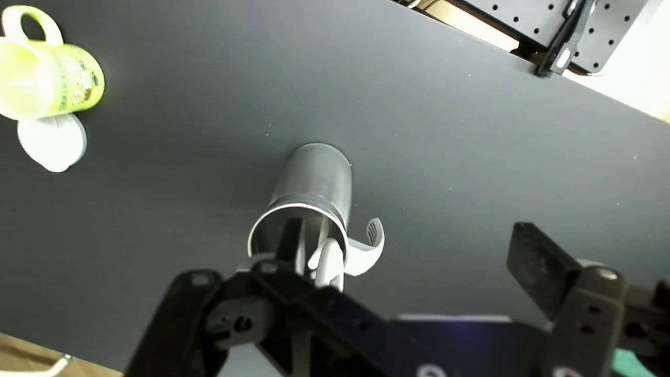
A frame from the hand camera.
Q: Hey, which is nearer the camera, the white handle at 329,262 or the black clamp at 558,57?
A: The white handle
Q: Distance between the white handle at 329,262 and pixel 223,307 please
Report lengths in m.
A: ~0.184 m
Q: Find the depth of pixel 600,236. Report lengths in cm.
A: ~56.3 cm
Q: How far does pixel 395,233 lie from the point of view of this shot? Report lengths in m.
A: ~0.566 m
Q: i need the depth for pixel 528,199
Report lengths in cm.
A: ~54.6 cm
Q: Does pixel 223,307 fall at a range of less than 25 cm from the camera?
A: Yes
